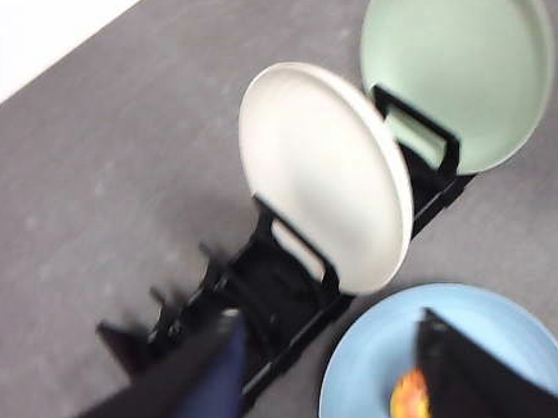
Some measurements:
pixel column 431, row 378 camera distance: 11.4 centimeters
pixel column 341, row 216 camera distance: 50.3 centimeters
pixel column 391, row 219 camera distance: 44.1 centimeters
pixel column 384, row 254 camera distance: 46.0 centimeters
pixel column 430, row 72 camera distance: 54.5 centimeters
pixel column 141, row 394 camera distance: 9.4 centimeters
